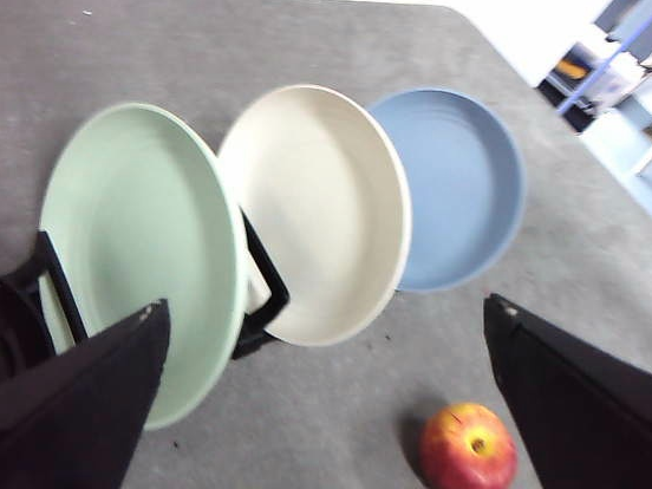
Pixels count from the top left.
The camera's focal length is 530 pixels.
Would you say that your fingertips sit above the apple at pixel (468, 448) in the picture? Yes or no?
yes
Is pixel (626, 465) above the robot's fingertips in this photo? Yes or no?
no
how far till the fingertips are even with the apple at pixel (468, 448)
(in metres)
0.205 metres
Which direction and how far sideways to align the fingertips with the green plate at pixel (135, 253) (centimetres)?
13.1 centimetres left
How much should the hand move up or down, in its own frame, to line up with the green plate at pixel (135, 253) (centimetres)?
8.6 centimetres down
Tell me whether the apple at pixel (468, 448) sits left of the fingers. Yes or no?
no
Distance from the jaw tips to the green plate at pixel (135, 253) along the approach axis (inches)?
8.5 inches
